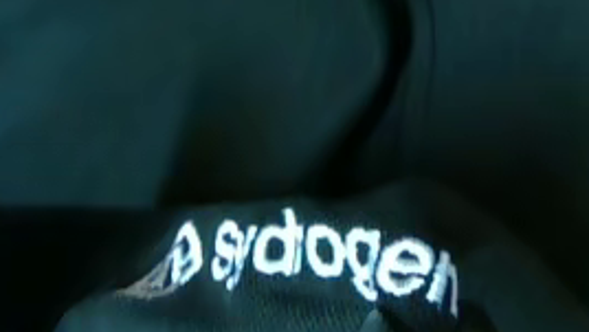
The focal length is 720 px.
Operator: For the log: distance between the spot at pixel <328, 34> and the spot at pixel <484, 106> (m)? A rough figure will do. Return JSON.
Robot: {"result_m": 0.05}
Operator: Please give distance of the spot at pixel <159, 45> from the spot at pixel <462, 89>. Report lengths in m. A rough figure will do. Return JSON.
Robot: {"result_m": 0.10}
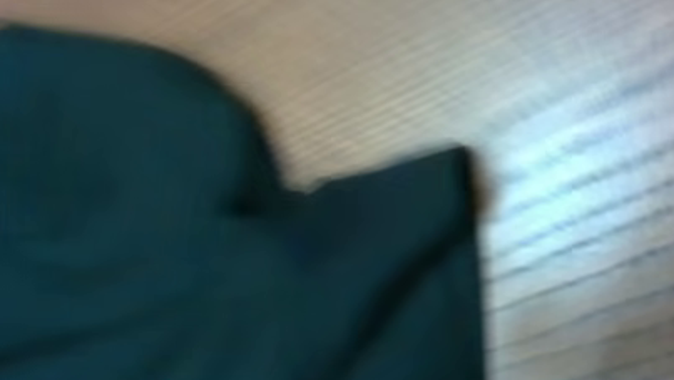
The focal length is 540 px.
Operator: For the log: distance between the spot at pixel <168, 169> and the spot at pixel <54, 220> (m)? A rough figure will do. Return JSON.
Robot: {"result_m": 0.08}
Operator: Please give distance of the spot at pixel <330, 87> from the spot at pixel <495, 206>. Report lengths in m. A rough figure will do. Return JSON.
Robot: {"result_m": 0.08}
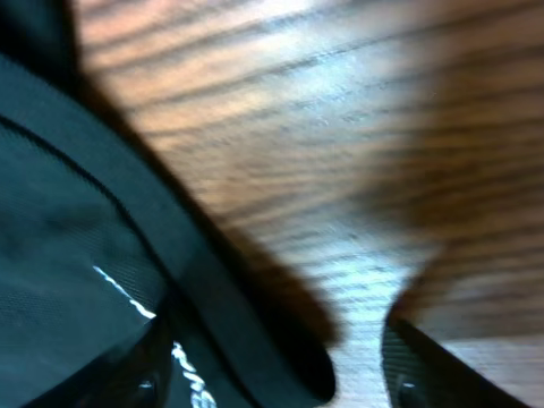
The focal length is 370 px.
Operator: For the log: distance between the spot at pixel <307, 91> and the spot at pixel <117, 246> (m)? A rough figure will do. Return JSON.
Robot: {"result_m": 0.06}
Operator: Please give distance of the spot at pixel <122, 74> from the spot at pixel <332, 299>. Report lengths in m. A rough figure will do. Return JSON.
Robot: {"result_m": 0.08}
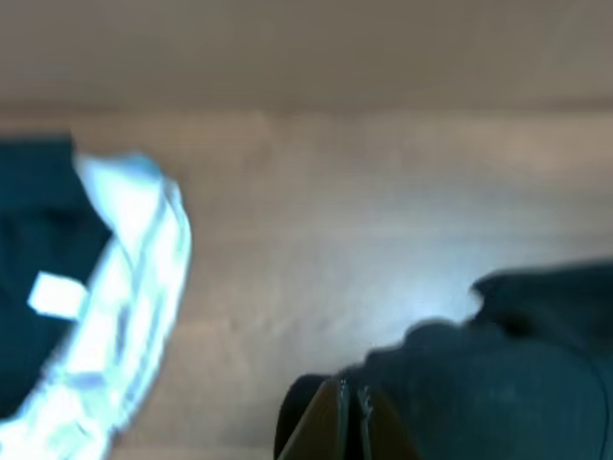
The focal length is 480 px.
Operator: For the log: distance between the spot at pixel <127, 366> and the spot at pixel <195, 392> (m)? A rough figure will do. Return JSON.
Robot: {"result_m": 0.07}
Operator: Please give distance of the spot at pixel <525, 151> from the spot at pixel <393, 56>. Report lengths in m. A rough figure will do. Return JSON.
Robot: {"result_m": 0.20}
